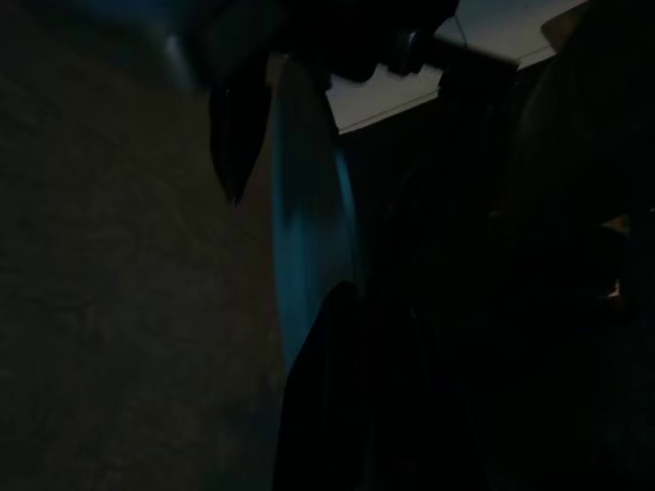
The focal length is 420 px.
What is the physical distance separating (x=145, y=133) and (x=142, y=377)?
0.259m

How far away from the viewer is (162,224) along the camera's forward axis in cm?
43.7

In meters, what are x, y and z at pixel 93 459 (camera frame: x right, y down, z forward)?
(-0.171, 0.157, 0.300)

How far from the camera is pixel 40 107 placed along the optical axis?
0.344 meters

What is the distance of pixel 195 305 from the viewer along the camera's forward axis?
45.1cm

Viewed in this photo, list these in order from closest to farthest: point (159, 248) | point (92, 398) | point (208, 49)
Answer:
1. point (208, 49)
2. point (92, 398)
3. point (159, 248)

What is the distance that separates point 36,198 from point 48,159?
0.134 ft

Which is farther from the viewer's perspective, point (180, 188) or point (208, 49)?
point (180, 188)

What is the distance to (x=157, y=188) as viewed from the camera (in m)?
0.446

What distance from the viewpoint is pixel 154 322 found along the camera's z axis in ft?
1.281

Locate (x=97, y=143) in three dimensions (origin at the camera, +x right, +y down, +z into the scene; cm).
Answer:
(-21.8, -9.5, 38.9)

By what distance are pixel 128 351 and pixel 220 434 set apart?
144 mm

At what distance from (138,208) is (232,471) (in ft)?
0.951

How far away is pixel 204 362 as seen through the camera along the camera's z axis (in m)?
0.438

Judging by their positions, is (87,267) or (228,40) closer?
(228,40)

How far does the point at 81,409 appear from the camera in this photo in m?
0.302

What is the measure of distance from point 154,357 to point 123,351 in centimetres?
3.5

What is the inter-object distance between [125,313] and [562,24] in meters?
0.882

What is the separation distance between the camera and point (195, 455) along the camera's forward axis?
392 mm

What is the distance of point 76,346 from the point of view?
0.311 meters

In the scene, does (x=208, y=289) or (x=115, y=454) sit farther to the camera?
(x=208, y=289)

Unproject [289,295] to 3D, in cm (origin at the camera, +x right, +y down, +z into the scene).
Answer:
(-2.4, 3.1, 25.2)

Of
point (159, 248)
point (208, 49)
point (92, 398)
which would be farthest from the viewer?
point (159, 248)
